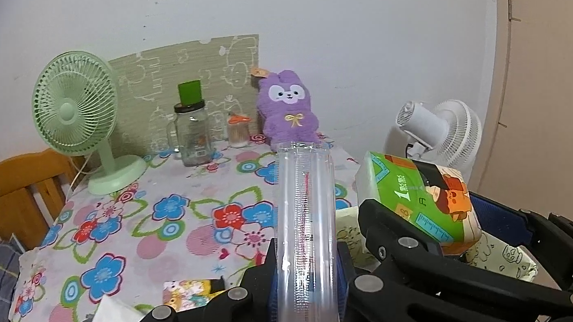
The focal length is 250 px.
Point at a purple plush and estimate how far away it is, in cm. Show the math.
Location: (289, 113)
Opposite edges: (260, 115), (310, 105)
Size in pixels = √((310 − 260)² + (115 − 105)²) = 51 px
Real size ≈ 12.5 cm
Depth = focal length × real size / size in pixels = 250 × 12.5 / 51 = 61.3 cm
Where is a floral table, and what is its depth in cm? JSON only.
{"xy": [140, 223], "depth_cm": 35.9}
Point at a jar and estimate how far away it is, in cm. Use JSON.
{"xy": [191, 138], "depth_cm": 50.0}
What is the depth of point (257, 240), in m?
0.339
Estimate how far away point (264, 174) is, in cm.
49.6
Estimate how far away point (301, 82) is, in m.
0.630
